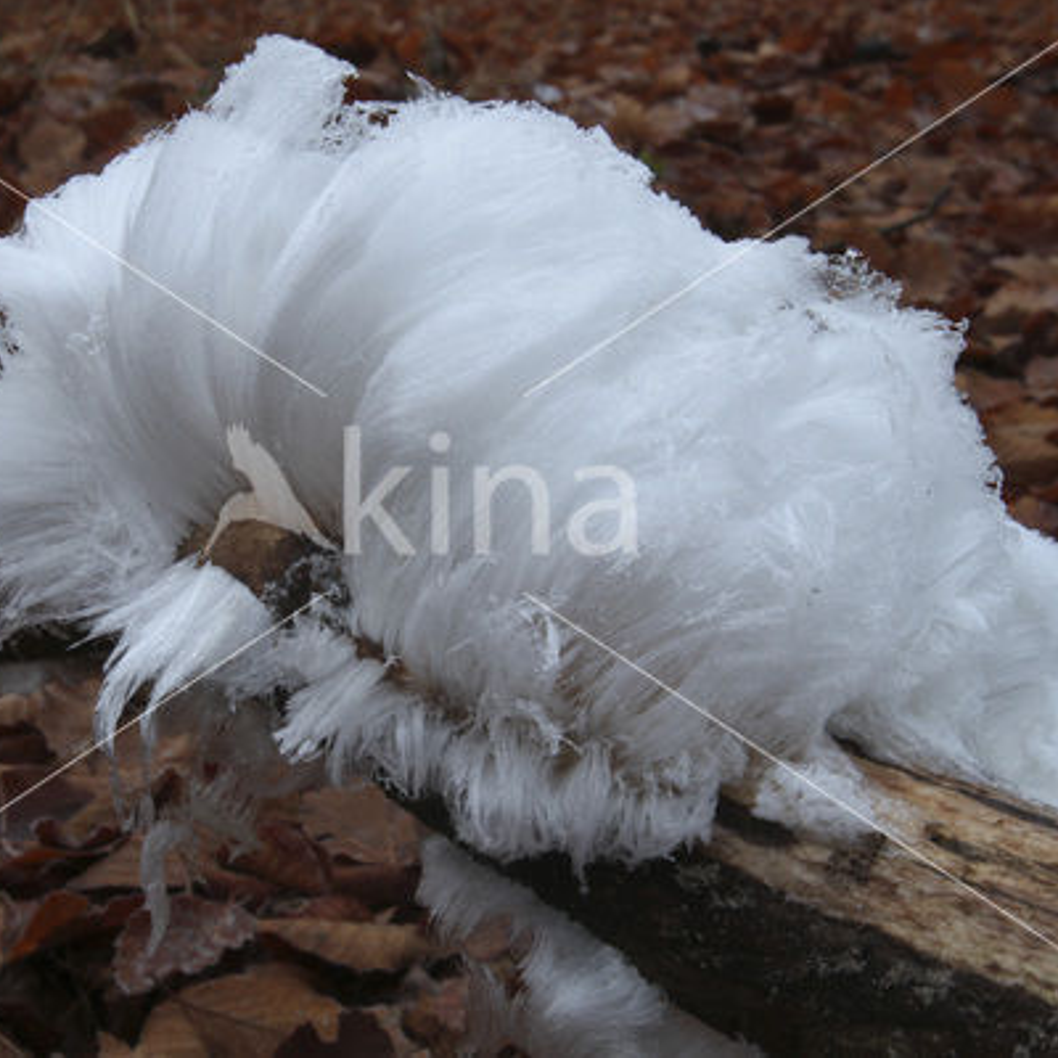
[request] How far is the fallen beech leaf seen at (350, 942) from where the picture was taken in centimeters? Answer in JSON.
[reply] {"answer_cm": 65.7}
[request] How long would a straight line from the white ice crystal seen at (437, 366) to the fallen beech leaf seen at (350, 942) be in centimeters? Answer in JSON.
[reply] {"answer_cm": 27.6}
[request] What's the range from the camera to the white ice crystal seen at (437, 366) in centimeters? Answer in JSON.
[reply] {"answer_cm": 43.1}
